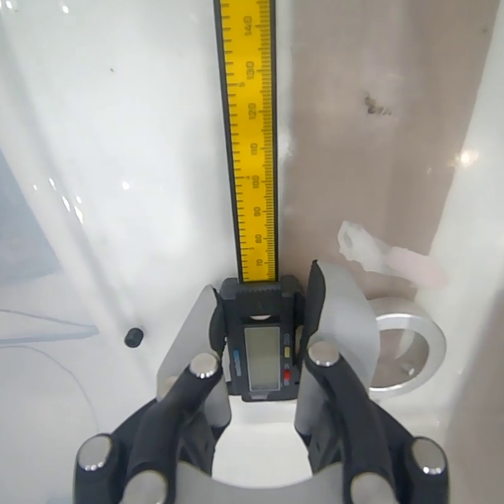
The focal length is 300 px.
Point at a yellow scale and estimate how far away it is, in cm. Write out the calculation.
Pixel: (246, 132)
Edges: (226, 129), (274, 126)
Size in pixels = sqrt((274 - 226)^2 + (129 - 126)^2) = 48 px
Actual size: about 1.4 cm
Distance = focal length * actual size / size in pixels = 300 * 1.4 / 48 = 8.8 cm
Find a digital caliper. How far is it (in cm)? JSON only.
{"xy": [261, 350], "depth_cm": 12.0}
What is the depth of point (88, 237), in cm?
11.9
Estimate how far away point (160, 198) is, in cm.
10.9
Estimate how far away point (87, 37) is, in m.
0.08
